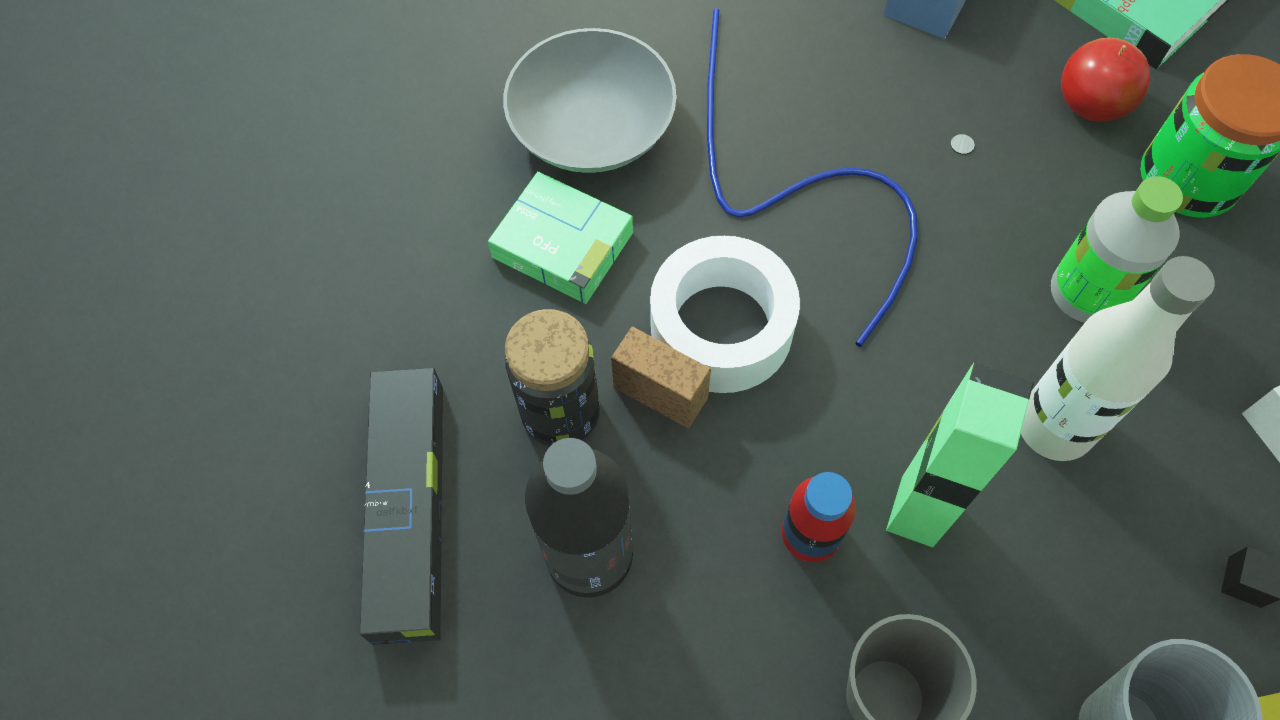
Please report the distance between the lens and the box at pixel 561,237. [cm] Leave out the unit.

89.4

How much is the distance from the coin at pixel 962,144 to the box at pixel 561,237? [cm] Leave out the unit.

36.1

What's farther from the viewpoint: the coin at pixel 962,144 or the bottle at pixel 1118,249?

coin

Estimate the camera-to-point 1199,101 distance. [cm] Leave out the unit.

84.3

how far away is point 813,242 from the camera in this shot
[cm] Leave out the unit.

92.0

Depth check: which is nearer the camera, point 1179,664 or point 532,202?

point 1179,664

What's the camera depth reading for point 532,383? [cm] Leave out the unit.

74.0

